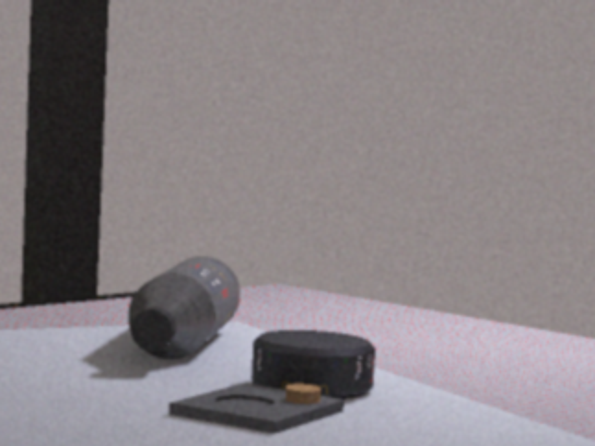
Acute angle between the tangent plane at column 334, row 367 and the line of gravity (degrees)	0°
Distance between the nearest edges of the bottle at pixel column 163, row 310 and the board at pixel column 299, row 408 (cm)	8 cm
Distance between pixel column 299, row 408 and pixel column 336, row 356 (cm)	8 cm
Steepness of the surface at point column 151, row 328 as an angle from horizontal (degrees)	90°
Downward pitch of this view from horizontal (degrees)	6°
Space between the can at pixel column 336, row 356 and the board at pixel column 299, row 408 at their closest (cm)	1 cm
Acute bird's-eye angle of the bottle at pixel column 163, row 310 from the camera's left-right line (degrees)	83°
